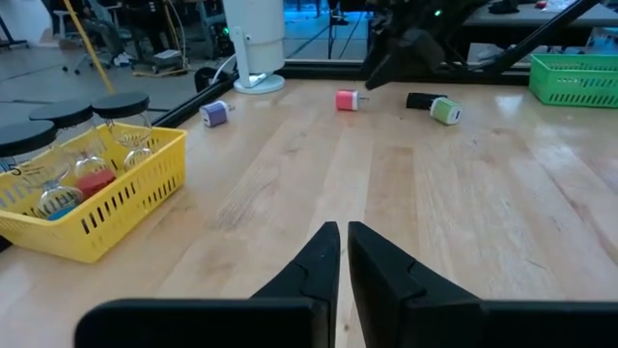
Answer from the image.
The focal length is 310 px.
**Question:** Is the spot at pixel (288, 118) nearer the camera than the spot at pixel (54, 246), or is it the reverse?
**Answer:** the spot at pixel (54, 246)

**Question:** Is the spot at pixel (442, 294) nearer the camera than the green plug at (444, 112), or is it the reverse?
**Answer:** the spot at pixel (442, 294)

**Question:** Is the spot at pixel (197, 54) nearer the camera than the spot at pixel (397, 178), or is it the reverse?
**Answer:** the spot at pixel (397, 178)

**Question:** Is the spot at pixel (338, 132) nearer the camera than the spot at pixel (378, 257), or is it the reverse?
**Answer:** the spot at pixel (378, 257)

